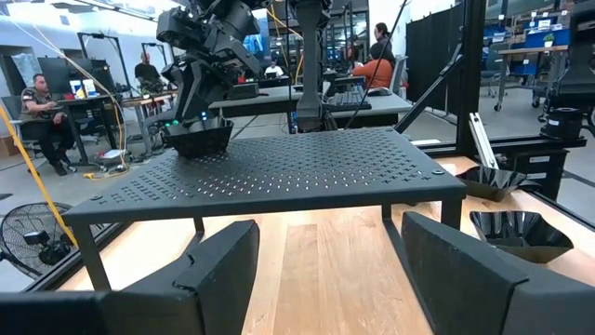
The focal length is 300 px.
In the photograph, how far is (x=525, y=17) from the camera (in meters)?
3.863

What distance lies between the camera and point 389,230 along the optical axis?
1.514 feet

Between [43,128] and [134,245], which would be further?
[43,128]

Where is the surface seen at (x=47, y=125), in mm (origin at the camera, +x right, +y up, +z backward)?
(-3030, 547, -3575)

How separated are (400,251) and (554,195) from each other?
0.658 m

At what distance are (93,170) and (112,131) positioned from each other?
552 mm

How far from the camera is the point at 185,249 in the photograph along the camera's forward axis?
0.469m

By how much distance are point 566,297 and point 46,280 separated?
544 millimetres

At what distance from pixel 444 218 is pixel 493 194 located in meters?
0.349

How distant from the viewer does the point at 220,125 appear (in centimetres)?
38.6

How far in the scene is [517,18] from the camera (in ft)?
12.967

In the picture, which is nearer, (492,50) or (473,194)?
(473,194)

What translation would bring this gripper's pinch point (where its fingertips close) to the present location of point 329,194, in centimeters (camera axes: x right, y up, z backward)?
(1.3, 0.0, -12.5)

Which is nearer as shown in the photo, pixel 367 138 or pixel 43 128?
pixel 367 138

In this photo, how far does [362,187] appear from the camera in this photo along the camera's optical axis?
240mm

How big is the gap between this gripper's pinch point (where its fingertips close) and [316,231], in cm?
38.4

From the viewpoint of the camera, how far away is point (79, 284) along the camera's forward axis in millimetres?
413

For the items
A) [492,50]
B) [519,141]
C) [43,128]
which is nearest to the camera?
[519,141]

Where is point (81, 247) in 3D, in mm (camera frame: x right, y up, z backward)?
(-190, -66, -258)

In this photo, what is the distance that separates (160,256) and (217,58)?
306 millimetres

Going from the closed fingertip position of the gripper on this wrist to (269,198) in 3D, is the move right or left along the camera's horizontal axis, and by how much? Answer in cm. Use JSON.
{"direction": "left", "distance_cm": 3.5}

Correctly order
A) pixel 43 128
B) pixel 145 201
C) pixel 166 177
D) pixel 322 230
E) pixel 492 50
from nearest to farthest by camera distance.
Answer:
pixel 145 201 < pixel 166 177 < pixel 322 230 < pixel 43 128 < pixel 492 50

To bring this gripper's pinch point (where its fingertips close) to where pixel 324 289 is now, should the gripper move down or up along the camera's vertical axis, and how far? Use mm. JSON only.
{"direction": "down", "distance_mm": 122}

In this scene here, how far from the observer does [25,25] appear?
147.70 inches

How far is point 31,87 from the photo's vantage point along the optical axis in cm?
367.9

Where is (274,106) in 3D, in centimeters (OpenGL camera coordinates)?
(-10.6, 26.9, -126.7)

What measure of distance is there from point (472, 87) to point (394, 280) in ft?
1.885
